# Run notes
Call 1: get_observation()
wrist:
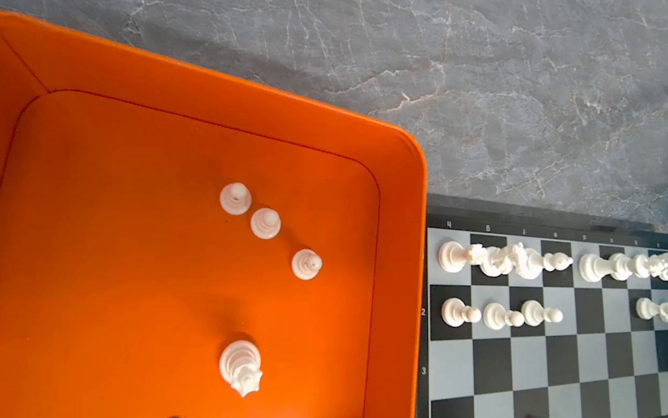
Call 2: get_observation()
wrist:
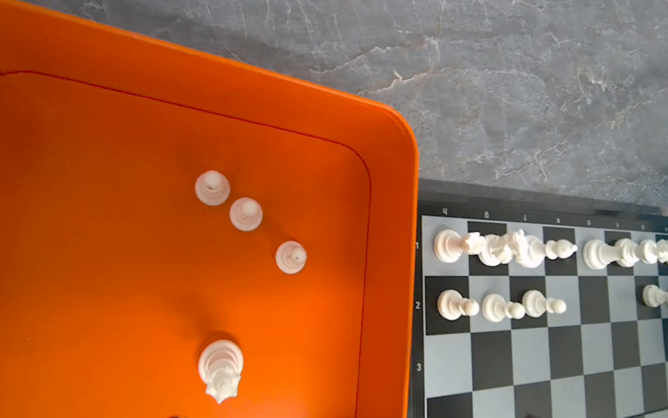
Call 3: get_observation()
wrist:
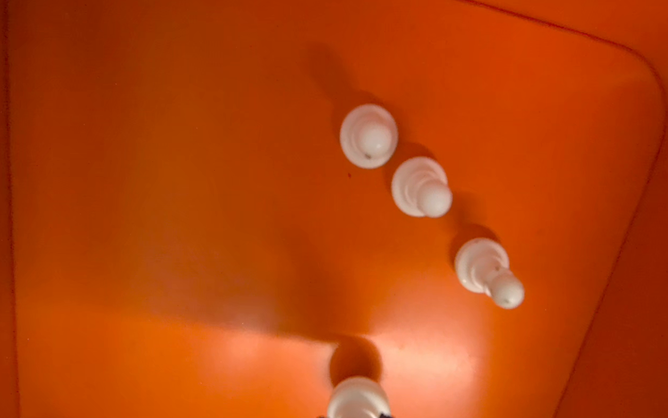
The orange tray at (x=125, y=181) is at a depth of 107 mm.
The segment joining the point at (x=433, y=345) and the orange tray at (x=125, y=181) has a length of 106 mm.
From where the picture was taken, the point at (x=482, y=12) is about 95 mm away.
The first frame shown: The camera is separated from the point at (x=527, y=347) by 228 mm.
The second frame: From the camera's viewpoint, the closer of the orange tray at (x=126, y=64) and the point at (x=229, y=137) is the orange tray at (x=126, y=64).
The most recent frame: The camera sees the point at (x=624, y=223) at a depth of 105 mm.
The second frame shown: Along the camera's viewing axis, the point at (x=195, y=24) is 197 mm out.
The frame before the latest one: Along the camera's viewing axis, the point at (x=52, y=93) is 169 mm out.
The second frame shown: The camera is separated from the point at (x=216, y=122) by 189 mm.
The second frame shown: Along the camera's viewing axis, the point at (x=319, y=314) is 190 mm out.
